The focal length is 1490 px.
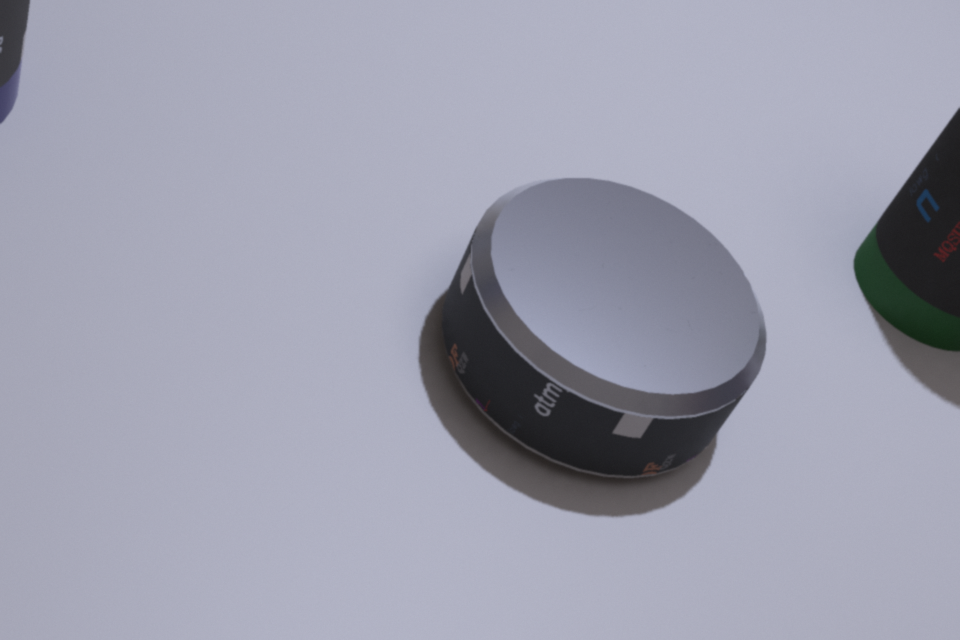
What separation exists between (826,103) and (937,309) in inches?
4.56

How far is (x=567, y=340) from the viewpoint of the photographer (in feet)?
1.230

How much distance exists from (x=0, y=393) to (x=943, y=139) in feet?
0.928

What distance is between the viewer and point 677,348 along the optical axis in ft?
1.266

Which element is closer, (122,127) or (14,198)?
(14,198)

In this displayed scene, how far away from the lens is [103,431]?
0.355 metres

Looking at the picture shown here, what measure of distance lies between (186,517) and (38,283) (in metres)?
0.077

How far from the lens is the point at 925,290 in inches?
18.28

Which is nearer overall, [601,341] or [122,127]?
[601,341]

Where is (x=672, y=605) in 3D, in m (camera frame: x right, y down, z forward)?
(0.048, 0.072, 0.375)

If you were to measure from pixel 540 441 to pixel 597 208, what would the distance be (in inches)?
2.77

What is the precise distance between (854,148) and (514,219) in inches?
7.51

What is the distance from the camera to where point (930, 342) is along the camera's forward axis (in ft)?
1.560

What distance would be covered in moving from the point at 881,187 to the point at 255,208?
0.760ft

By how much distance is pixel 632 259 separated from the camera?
404 millimetres

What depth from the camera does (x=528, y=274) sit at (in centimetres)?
38.6

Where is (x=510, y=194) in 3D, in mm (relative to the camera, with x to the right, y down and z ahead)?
(8, -34, 408)

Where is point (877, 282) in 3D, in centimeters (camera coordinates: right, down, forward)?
(12.7, -1.2, 47.7)

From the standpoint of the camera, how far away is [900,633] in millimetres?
393

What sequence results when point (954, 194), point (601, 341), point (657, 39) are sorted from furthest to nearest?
1. point (657, 39)
2. point (954, 194)
3. point (601, 341)

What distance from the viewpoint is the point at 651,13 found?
55.4 cm

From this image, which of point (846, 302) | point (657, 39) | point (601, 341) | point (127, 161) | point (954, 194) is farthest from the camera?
point (657, 39)
